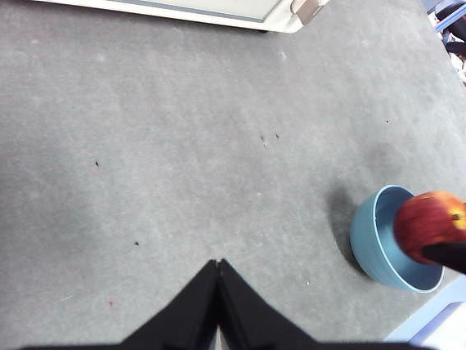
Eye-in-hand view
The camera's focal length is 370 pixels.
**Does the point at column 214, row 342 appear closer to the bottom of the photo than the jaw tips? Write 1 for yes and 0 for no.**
1.

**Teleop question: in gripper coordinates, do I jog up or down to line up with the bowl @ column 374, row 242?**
You'd move down.

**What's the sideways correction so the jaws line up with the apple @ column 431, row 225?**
From here, 0.213 m right.

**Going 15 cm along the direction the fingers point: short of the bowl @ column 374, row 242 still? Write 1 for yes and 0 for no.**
1

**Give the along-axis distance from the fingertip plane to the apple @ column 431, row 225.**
Still 0.234 m.

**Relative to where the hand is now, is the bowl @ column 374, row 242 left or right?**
right

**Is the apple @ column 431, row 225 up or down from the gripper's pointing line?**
Move down.

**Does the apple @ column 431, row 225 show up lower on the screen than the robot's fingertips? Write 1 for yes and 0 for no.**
0.

